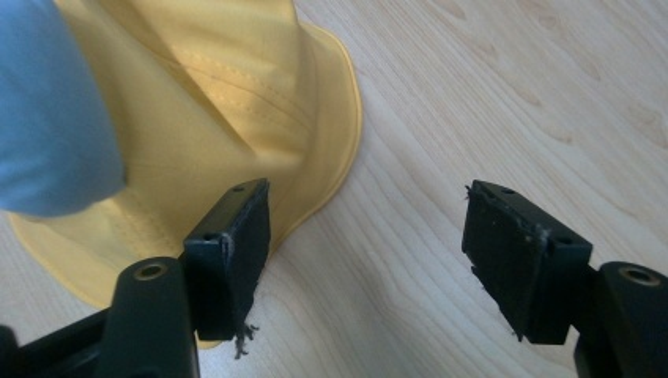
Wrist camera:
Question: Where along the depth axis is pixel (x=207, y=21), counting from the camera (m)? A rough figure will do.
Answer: Roughly 0.12 m from the viewpoint.

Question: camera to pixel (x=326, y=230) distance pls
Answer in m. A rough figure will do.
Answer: That's 0.20 m.

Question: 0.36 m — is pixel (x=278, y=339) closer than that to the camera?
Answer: yes

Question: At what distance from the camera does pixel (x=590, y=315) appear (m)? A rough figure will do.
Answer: The camera is 0.07 m from pixel (x=590, y=315).

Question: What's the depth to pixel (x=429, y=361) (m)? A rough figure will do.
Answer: I'd estimate 0.19 m.

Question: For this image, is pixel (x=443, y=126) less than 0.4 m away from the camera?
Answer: yes

